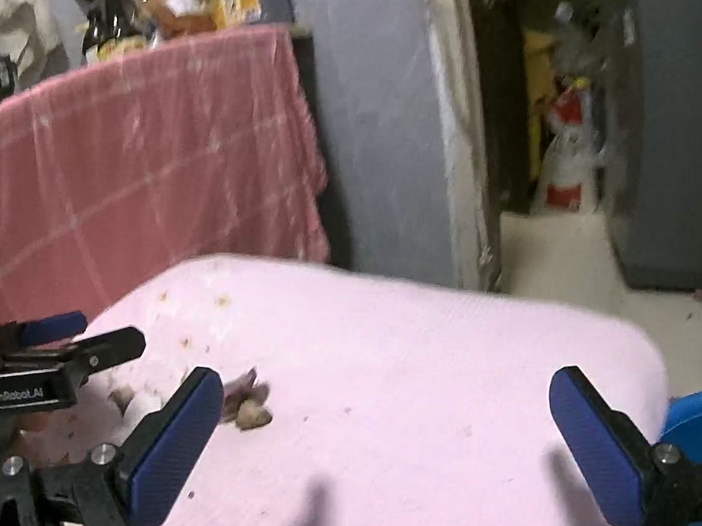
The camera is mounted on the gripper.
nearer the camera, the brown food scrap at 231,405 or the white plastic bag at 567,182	The brown food scrap
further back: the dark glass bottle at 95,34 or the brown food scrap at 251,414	The dark glass bottle
